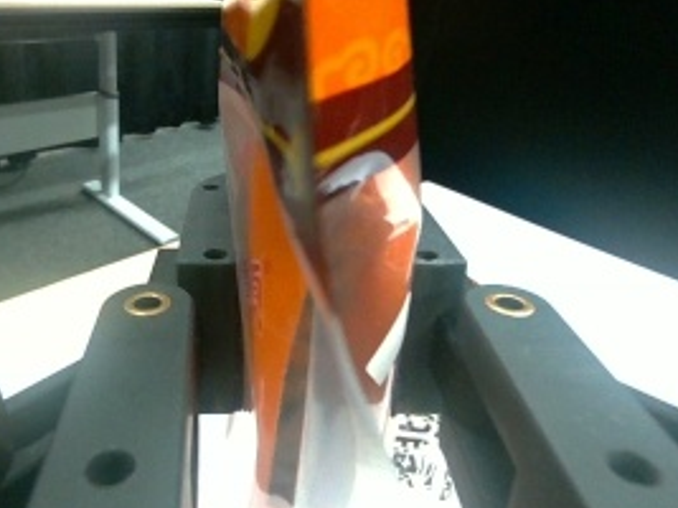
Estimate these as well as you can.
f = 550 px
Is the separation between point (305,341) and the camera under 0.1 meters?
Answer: yes
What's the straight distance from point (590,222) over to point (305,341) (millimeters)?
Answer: 882 millimeters
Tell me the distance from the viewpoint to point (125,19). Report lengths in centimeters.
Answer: 112.3 centimeters
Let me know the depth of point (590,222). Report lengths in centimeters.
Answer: 86.8 centimeters
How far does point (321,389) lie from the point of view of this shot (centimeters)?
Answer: 7.1 centimeters
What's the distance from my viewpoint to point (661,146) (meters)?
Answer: 0.780 meters
